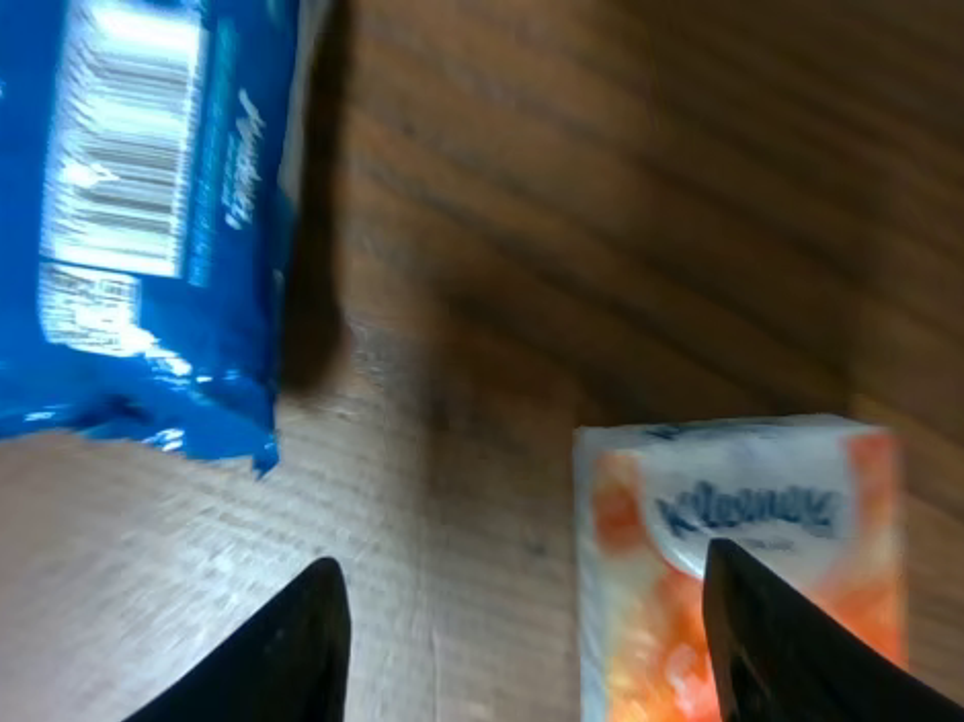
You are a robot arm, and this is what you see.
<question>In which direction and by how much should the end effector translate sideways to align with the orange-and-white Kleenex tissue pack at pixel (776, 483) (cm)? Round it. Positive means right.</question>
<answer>+5</answer>
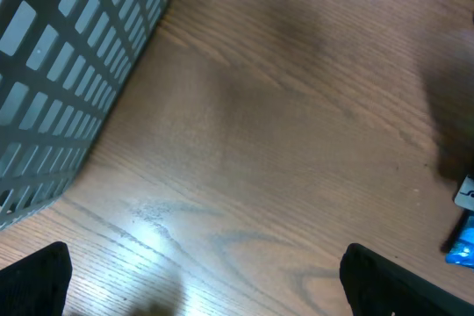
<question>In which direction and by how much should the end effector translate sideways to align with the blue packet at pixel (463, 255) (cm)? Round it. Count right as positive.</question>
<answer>+33</answer>
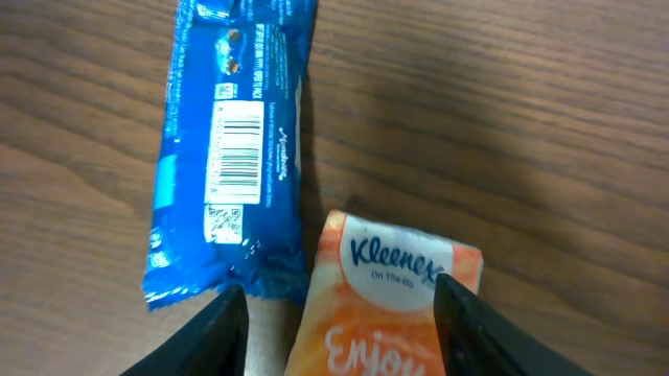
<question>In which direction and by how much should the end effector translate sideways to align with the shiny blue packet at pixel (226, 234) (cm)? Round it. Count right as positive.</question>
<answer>-3</answer>
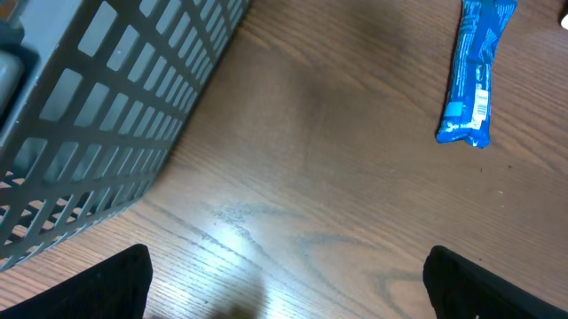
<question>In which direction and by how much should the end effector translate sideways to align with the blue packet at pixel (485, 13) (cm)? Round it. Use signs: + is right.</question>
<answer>+25</answer>
